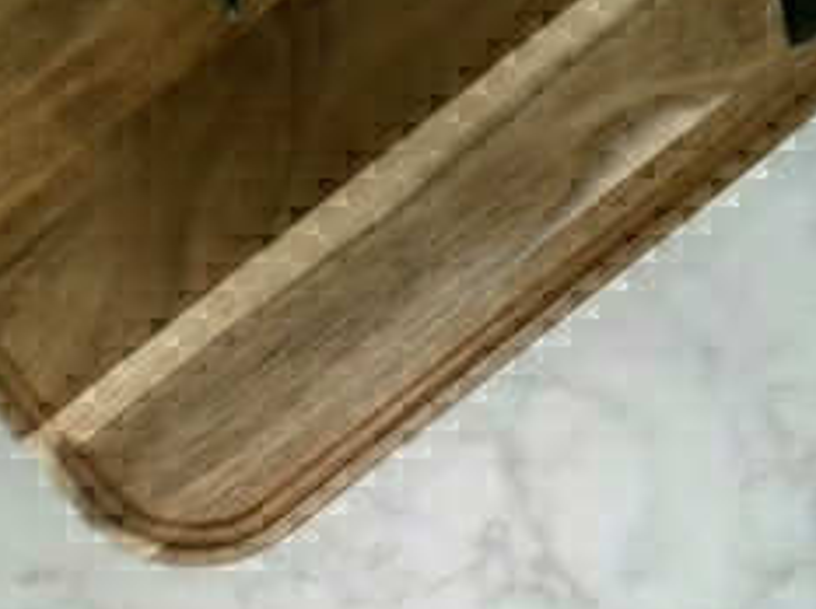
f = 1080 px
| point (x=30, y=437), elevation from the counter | 0.015 meters |
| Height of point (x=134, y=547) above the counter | 0.015 meters |
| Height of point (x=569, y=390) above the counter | 0.000 meters |
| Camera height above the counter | 0.420 meters |
